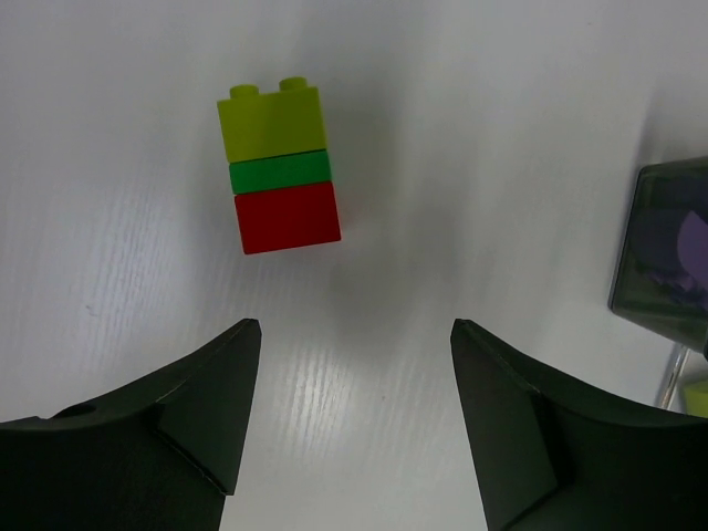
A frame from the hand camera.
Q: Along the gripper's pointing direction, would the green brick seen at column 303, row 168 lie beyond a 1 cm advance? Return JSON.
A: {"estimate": true}
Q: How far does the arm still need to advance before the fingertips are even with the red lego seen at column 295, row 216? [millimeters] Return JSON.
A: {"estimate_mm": 22}
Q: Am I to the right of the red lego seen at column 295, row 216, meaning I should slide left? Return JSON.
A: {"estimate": true}
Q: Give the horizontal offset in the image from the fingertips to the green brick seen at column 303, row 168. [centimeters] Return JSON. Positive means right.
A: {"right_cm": -1.5}
